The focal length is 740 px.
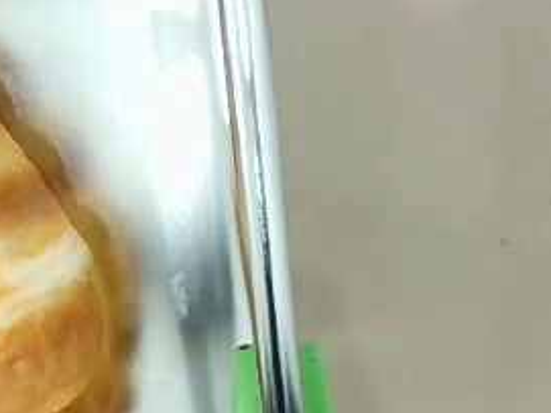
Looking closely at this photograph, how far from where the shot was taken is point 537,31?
261mm

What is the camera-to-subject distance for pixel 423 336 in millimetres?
304

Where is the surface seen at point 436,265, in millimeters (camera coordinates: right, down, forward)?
(65, 24, 293)

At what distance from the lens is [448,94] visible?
0.895 feet

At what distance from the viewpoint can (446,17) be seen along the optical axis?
264mm

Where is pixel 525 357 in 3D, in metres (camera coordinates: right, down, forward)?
(0.107, 0.064, 0.301)

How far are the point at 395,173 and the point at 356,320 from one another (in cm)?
6.5

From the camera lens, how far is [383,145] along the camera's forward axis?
0.282 meters

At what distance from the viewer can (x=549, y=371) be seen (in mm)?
301

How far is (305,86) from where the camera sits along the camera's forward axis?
0.279m

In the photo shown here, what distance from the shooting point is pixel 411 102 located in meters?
0.276

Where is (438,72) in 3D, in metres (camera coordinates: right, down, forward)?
(0.061, -0.051, 0.271)

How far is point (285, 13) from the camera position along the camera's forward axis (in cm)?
27.1
